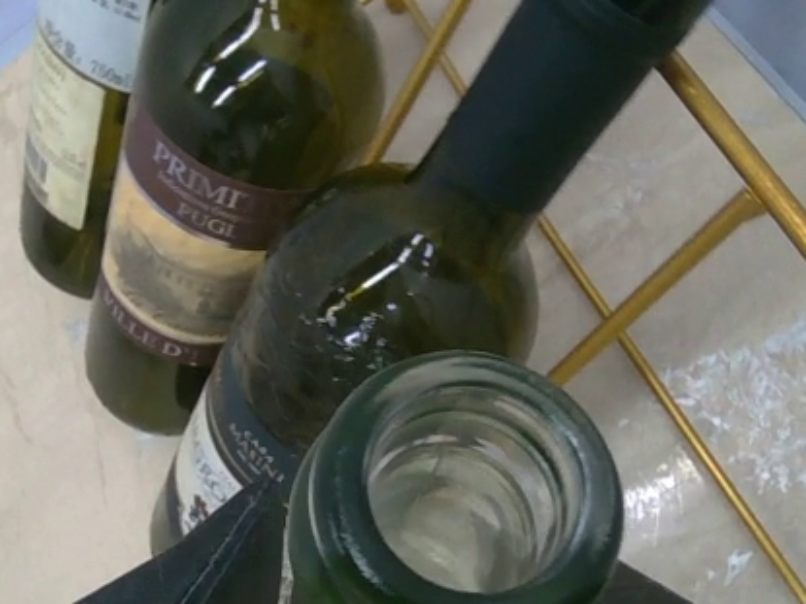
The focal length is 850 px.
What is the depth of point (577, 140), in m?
0.162
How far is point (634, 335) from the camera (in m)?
0.360
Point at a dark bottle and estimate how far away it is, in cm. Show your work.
Position in the image: (395, 280)
Edges: (356, 169), (533, 333)
Size in the image = √((533 - 356)² + (333 - 169)²) = 241 px
True size ≈ 5.9 cm
Depth = focal length · true size / size in the image = 850 · 5.9 / 241 = 20.8 cm
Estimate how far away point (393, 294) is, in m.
0.199
